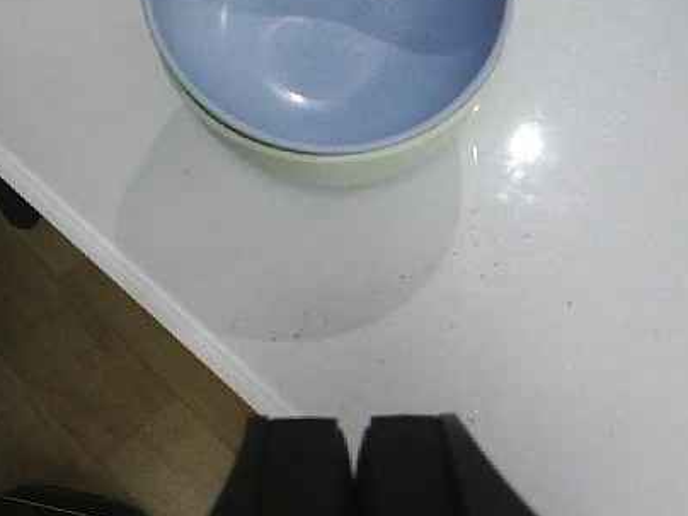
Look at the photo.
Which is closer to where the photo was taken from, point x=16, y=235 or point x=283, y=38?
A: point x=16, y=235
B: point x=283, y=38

B

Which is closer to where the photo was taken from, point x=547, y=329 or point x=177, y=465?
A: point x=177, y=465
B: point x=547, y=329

B

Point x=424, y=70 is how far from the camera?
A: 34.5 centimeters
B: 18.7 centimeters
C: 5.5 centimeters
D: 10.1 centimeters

A

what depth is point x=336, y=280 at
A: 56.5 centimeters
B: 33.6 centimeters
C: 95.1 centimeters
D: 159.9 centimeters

B

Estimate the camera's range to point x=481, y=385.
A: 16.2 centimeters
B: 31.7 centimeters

B

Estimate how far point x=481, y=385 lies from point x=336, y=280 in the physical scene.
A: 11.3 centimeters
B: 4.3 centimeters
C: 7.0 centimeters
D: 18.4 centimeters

C

